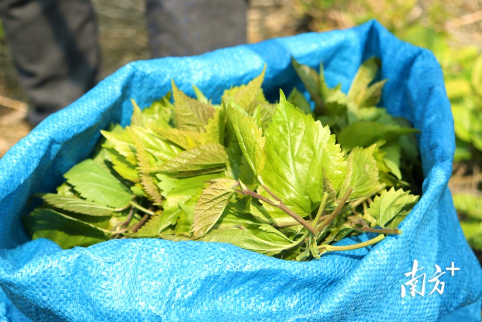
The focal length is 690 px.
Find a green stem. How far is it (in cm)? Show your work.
Pixel: (280, 206)
Opposite edges: (236, 189), (317, 231)
Size in pixels = √((317 − 236)² + (231 − 189)²) = 91 px
True size ≈ 8.1 cm
Depth = focal length × true size ÷ size in pixels = 690 × 8.1 ÷ 91 = 61.4 cm
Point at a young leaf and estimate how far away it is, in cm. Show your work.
Pixel: (300, 157)
Opposite edges: (281, 91), (312, 209)
Size in pixels = √((312 − 281)² + (209 − 91)²) = 122 px
True size ≈ 11.5 cm
Depth = focal length × true size ÷ size in pixels = 690 × 11.5 ÷ 122 = 65.0 cm
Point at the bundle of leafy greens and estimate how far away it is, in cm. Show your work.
Pixel: (246, 171)
Opposite edges: (23, 217), (416, 150)
Size in pixels = √((416 − 23)² + (217 − 150)²) = 399 px
True size ≈ 40.1 cm
Depth = focal length × true size ÷ size in pixels = 690 × 40.1 ÷ 399 = 69.3 cm
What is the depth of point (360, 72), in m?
0.890
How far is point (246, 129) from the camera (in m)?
0.628
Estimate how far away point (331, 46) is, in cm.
88.5
